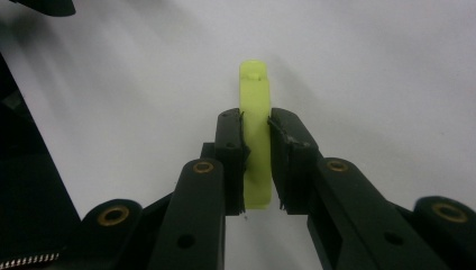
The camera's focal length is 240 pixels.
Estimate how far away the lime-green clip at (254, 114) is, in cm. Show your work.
True size ≈ 6.0 cm
Endpoints: (254, 60), (256, 208)
Size in pixels = √((256 - 254)² + (208 - 60)²) = 148 px
Depth = focal length · true size / size in pixels = 240 · 6.0 / 148 = 9.7 cm
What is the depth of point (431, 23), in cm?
11.6
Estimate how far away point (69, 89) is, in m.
0.190
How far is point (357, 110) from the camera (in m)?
0.119
